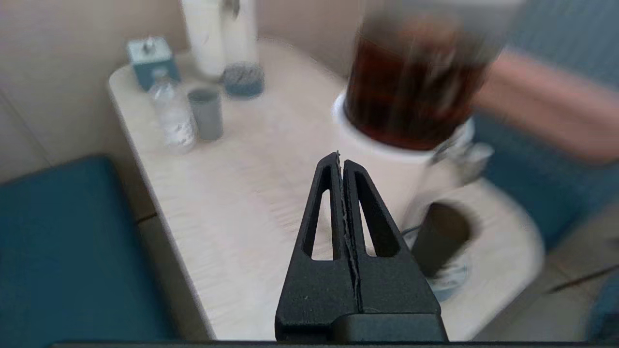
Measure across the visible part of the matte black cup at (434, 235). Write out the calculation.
Actual size ≈ 5.9 cm
Opposite edges: (422, 223), (454, 254)
Apparent size = √((454 - 422)² + (254 - 223)²) = 45 px
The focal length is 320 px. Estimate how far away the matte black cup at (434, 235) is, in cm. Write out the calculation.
Distance from the camera = focal length × actual size / apparent size = 320 × 5.9 / 45 = 42.0 cm
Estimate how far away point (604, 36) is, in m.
0.976
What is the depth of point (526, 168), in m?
1.268
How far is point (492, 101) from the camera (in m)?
1.176
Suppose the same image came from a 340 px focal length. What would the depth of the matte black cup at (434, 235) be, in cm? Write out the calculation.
Distance from the camera = focal length × actual size / apparent size = 340 × 5.9 / 45 = 44.6 cm
